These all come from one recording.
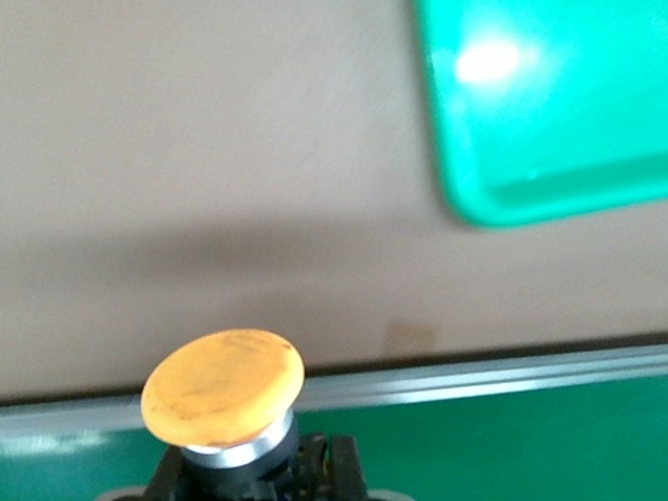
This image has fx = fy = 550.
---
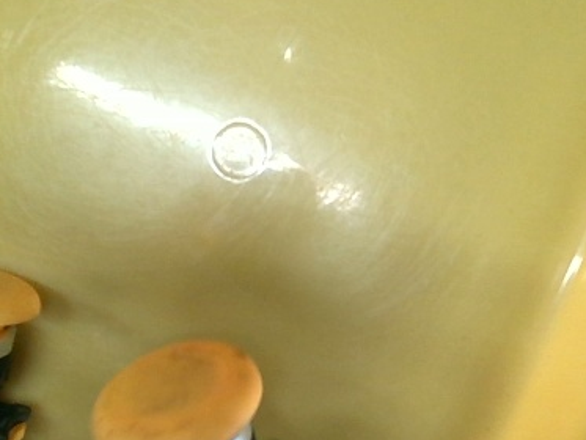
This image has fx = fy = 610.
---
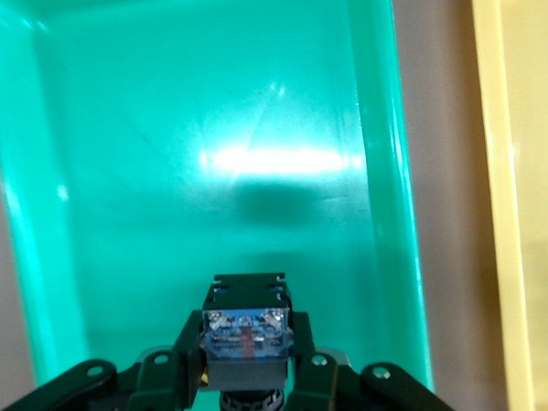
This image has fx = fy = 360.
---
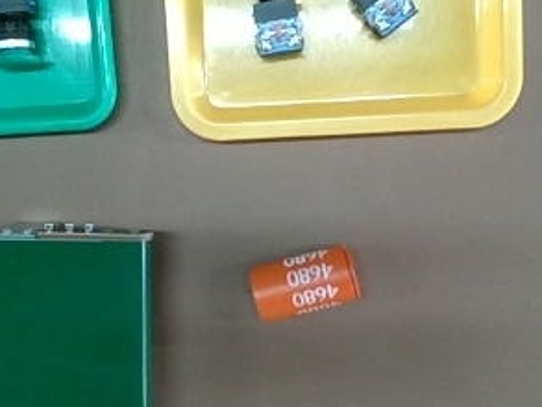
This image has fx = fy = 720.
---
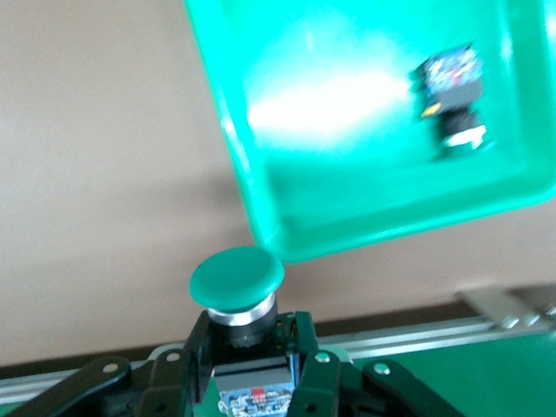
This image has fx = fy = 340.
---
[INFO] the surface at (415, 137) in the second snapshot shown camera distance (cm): 18.2
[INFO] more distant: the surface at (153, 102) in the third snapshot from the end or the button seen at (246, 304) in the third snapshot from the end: surface at (153, 102) in the third snapshot from the end
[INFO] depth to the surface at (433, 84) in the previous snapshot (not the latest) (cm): 56.1
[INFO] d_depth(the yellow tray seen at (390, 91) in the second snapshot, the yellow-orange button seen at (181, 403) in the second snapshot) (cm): 4.7
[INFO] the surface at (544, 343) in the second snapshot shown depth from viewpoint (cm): 18.7
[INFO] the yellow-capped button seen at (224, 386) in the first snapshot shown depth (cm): 12.9
